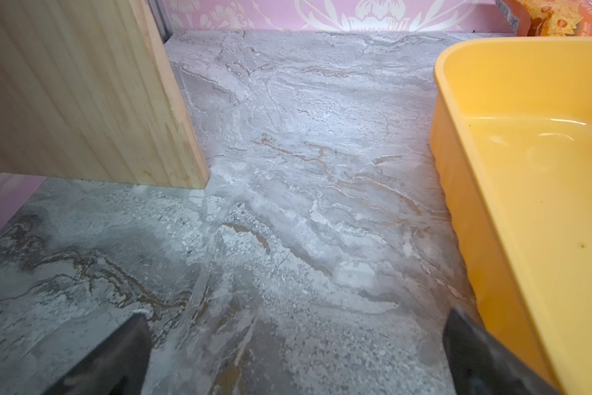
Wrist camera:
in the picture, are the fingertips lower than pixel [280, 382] no
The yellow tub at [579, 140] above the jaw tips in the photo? yes
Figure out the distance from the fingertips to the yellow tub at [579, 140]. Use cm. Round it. 26 cm
